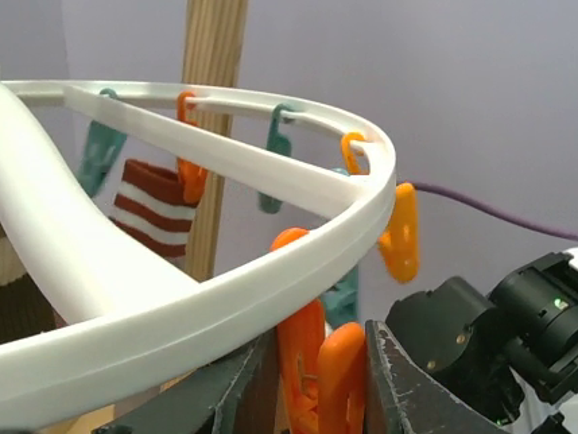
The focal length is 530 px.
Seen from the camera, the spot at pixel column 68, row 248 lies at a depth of 142 millimeters.
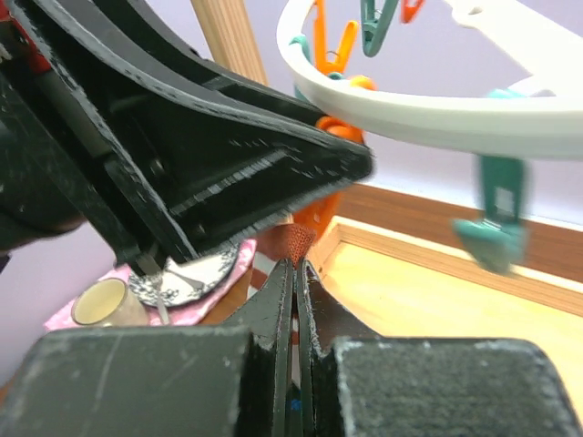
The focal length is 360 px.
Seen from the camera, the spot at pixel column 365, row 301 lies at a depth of 561 millimeters.
